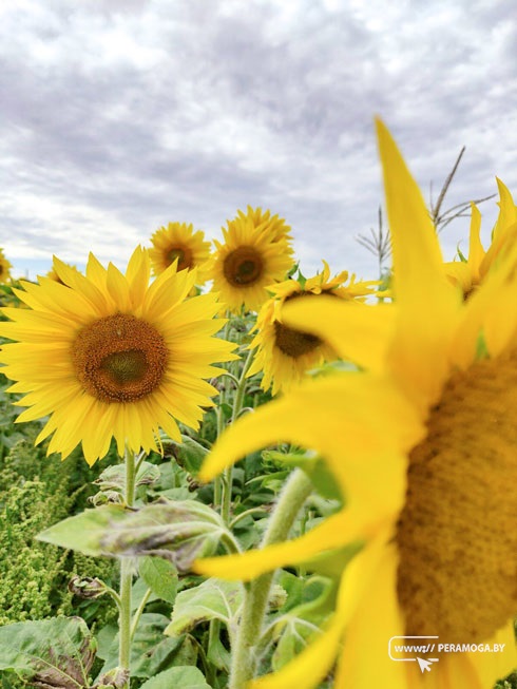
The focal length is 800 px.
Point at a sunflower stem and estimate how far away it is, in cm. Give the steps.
Location: (127, 575)
Opposite edges: (125, 687), (129, 448)
Span in pixels = √((129 − 125)² + (687 − 448)²) = 239 px
True span ≈ 16.4 cm
Distance from the camera = focal length × true span / span in pixels = 800 × 16.4 / 239 = 54.9 cm
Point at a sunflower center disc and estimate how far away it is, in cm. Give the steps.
Location: (119, 358)
Opposite edges: (73, 357), (166, 359)
Span in pixels = √((166 − 73)² + (359 − 357)²) = 93 px
True span ≈ 7.0 cm
Distance from the camera = focal length × true span / span in pixels = 800 × 7.0 / 93 = 60.2 cm
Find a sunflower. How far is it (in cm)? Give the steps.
Location: (291, 342)
Opposite edges: (261, 383), (343, 271)
Span in pixels = √((343 − 261)² + (383 − 271)²) = 139 px
True span ≈ 14.8 cm
Distance from the camera = focal length × true span / span in pixels = 800 × 14.8 / 139 = 85.2 cm
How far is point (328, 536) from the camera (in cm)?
23.9
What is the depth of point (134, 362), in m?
0.606
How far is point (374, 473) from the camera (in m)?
0.242
